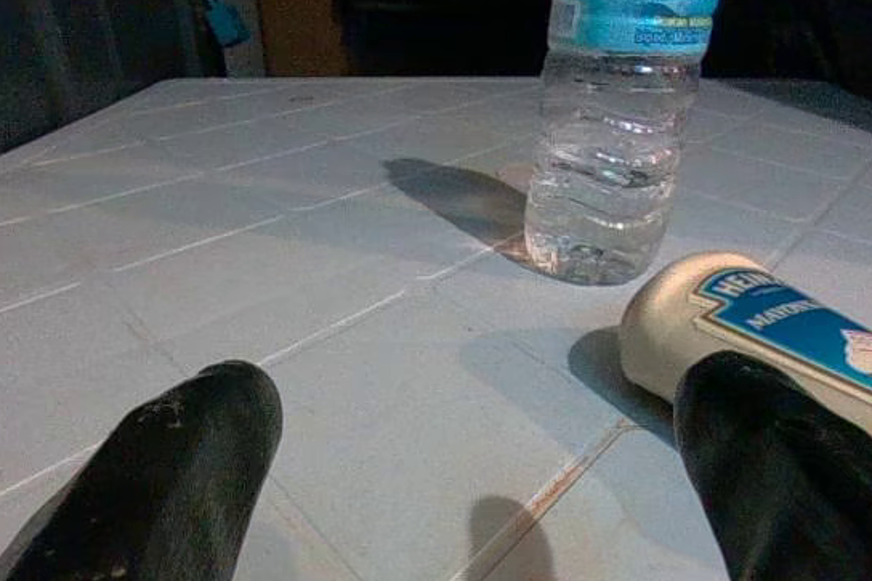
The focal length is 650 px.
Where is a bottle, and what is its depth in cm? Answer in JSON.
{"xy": [627, 39], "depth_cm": 22.9}
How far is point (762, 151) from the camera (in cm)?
48.5
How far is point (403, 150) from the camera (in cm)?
48.0
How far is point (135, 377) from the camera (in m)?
0.225
